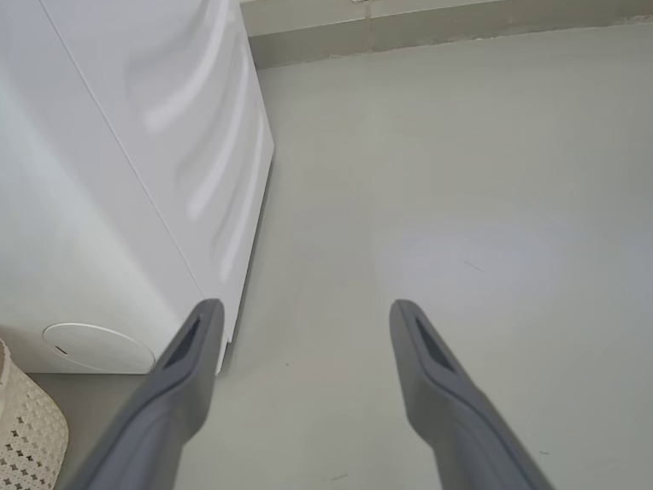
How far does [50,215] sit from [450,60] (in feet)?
2.535

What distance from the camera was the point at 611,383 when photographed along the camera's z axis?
38.4cm

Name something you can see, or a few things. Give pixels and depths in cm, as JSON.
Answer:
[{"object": "washing machine", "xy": [45, 151], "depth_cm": 21.5}, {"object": "basket", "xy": [20, 433], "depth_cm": 33.4}]

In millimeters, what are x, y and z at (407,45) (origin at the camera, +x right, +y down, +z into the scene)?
(163, -404, 871)

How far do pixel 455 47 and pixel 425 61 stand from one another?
0.237 feet

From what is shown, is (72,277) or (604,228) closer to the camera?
(72,277)

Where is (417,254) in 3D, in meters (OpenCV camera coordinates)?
(0.107, 0.011, 0.512)

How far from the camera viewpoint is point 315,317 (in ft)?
1.544

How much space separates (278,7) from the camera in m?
0.929

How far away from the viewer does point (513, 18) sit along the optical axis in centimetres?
82.2

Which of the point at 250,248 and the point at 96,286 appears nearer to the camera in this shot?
the point at 96,286

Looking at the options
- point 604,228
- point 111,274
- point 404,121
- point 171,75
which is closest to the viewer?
point 111,274

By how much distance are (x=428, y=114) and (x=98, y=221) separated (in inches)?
23.01

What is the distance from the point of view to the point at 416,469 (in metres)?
0.356

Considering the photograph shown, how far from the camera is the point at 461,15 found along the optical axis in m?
0.825

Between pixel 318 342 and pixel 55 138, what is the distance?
313 mm

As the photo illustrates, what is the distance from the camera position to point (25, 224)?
0.259 meters

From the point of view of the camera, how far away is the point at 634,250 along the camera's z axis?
0.474 meters
